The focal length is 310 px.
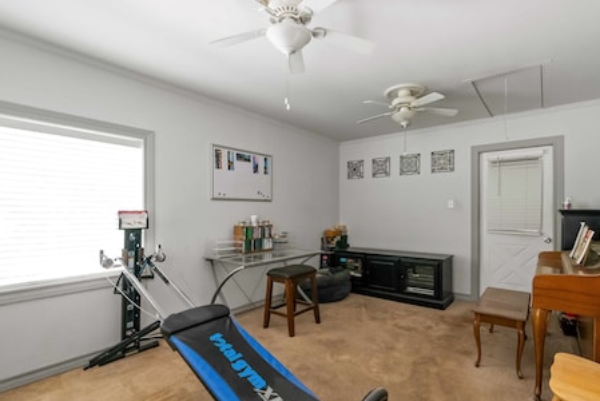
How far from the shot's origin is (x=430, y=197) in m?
4.59

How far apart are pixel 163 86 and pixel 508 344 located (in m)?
4.15

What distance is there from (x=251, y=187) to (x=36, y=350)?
248 centimetres

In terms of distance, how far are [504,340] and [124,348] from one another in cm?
347

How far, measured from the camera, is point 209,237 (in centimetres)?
359

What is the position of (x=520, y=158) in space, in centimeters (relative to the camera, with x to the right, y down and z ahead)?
(288, -55, 389)

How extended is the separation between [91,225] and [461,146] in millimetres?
4500

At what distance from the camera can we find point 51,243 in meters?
2.59

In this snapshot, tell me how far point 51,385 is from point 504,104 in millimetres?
5039

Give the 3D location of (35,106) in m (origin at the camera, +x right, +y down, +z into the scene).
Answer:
(-1.99, -0.71, 2.46)

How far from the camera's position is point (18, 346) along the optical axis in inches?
92.7

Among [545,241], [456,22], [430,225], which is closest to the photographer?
[456,22]

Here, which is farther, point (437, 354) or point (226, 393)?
point (437, 354)

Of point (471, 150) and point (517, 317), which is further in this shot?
point (471, 150)

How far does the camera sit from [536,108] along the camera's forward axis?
3.68m

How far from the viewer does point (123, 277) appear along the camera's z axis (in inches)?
111

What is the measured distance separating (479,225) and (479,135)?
1.24m

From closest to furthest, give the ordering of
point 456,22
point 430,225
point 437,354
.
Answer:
point 456,22, point 437,354, point 430,225

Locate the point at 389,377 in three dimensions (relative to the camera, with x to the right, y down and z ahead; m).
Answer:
(0.69, 1.34, 2.32)

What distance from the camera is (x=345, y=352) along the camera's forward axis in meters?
2.74

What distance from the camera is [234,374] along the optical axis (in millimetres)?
1805

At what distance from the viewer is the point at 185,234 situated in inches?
132

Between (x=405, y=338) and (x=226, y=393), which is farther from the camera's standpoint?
(x=405, y=338)
